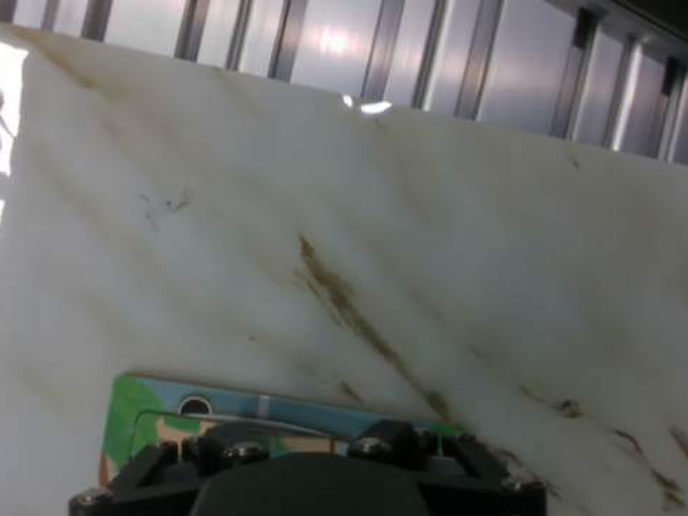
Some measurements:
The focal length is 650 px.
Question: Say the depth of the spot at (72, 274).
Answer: Approximately 10.5 in

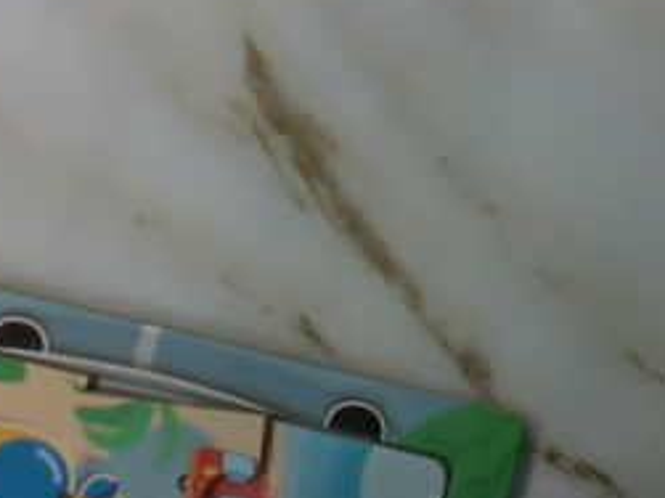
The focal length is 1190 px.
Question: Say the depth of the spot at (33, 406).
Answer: Approximately 10.6 in

